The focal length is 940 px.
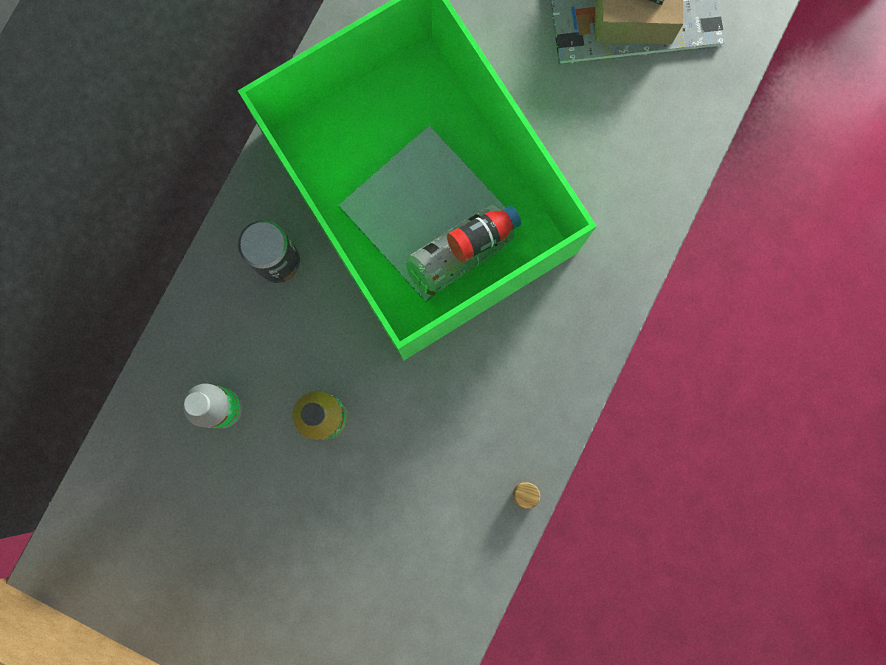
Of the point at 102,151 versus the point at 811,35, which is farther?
the point at 811,35

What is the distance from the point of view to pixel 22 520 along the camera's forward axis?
5.304 feet

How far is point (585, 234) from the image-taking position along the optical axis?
1223 millimetres

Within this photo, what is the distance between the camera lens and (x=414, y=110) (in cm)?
140.3

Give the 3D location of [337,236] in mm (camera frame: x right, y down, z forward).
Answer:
(-155, -141, 1380)

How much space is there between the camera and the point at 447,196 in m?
1.367

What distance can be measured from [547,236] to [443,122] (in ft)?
0.757

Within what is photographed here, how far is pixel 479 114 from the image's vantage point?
1402mm

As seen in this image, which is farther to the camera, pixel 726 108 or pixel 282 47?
pixel 282 47

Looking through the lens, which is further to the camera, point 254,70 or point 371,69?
point 254,70

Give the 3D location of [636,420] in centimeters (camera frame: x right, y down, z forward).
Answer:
(46.3, 21.0, 226.3)

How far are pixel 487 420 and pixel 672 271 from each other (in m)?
1.110

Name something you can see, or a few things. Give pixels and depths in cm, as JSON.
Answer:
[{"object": "bottle", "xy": [483, 233], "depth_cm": 123.9}]

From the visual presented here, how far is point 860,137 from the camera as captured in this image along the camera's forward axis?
2.346 m

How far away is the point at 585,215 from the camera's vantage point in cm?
121.4

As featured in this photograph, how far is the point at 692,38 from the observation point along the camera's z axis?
1405 millimetres

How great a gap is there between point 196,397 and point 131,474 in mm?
219

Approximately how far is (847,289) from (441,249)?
1428 millimetres
